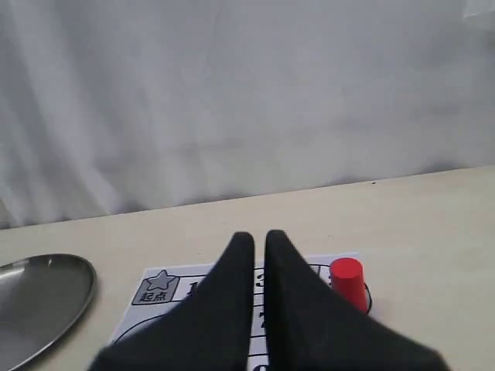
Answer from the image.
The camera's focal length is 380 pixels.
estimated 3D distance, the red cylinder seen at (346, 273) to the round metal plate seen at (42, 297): 0.41 meters
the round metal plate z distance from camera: 0.53 meters
